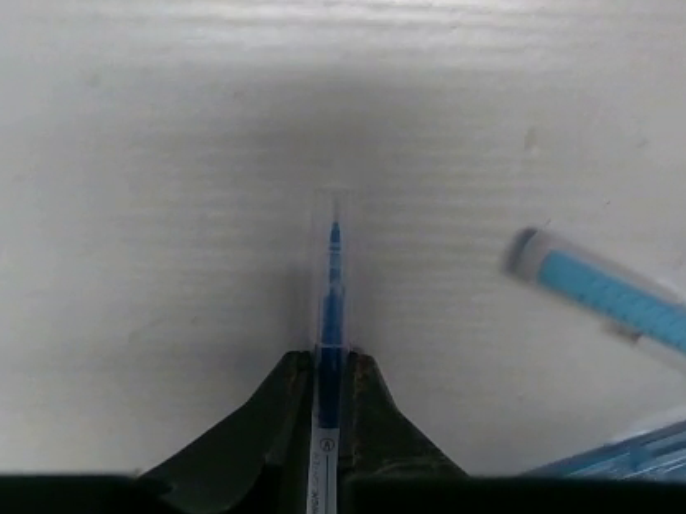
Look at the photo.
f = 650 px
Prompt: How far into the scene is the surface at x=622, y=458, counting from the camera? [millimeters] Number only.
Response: 154

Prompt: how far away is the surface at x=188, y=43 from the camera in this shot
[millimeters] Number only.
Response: 132

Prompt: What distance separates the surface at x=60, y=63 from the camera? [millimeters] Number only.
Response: 133

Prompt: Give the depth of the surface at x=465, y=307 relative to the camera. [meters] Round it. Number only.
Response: 0.15

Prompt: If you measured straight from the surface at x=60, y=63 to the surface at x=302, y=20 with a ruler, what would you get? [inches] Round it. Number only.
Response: 2

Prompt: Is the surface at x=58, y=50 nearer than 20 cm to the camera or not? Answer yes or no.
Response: yes

